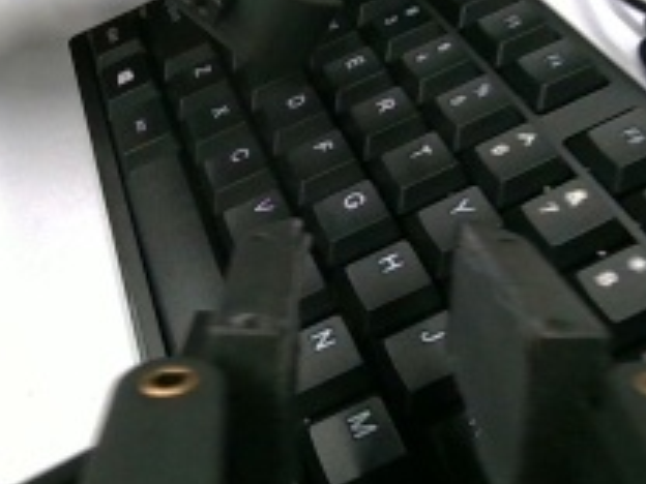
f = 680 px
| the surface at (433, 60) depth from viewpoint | 17 cm. |
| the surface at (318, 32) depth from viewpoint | 14 cm. |
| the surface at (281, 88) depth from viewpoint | 18 cm. |
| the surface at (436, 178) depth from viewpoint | 15 cm. |
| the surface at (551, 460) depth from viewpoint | 7 cm. |
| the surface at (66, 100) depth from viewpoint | 22 cm. |
